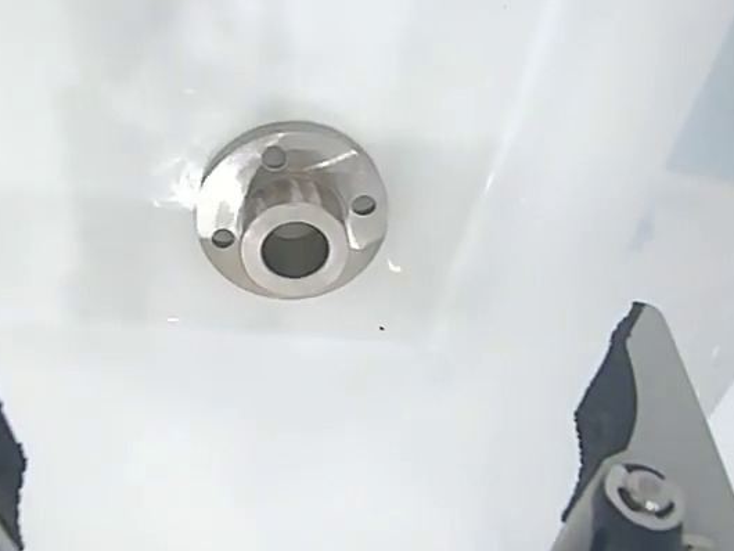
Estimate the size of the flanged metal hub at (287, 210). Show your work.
True span ~ 5.6 cm
Endpoints: (195, 210), (387, 210)
Apparent span = 387 - 195 = 192 px
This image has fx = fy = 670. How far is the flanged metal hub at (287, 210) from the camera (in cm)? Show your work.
Depth = focal length * true span / apparent span = 670 * 5.6 / 192 = 19.5 cm
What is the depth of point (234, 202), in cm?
18.9
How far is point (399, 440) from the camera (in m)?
0.263
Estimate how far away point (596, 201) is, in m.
0.207
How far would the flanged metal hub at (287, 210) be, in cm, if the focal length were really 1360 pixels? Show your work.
Depth = focal length * true span / apparent span = 1360 * 5.6 / 192 = 39.7 cm
